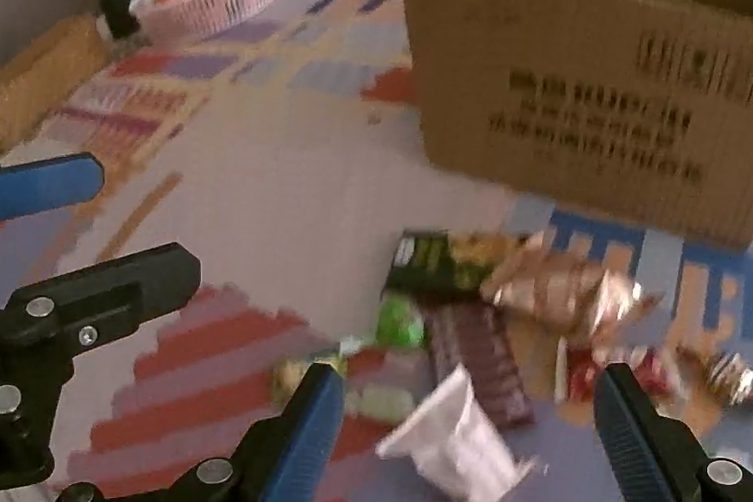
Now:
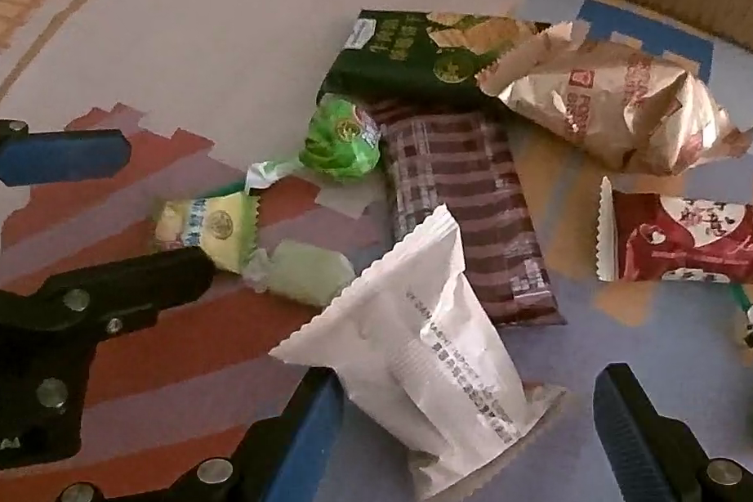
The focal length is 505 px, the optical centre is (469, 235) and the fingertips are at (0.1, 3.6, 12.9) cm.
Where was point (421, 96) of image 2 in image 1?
[448, 294]
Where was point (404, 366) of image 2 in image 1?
[447, 450]
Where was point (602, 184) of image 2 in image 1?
[559, 344]
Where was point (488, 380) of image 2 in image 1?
[493, 455]
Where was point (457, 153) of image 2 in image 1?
[472, 329]
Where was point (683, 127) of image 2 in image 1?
[600, 310]
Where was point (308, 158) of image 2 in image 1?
[380, 337]
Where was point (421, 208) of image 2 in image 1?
[451, 365]
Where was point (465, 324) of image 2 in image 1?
[477, 426]
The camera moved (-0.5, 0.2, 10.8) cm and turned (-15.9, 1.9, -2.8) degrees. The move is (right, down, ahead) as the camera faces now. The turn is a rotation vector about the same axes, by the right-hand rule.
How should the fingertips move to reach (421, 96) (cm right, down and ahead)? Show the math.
Match in image 1: (448, 294)
Lens distortion: too large to triangulate
Depth ≈ 16.8 cm
Right of the camera ≈ -1.6 cm
Down from the camera ≈ -4.8 cm
Offset = (right, down, depth) − fingertips = (-1.6, -4.8, 16.8) − (0.1, 3.6, 12.9) = (-1.7, -8.4, 3.9) cm
Would the fingertips close on that exact spot? no
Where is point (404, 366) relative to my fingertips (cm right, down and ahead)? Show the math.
Match in image 1: (447, 450)
Lens distortion: too large to triangulate
Depth ≈ 10.3 cm
Right of the camera = (x − centre x) × depth / focal length = (404 − 469) × 10.3 / 505 = -1.3 cm
Down from the camera = (y − centre y) × depth / focal length = (366 − 235) × 10.3 / 505 = 2.7 cm
Offset = (right, down, depth) − fingertips = (-1.3, 2.7, 10.3) − (0.1, 3.6, 12.9) = (-1.4, -0.9, -2.6) cm
Would the fingertips close on that exact spot? maybe
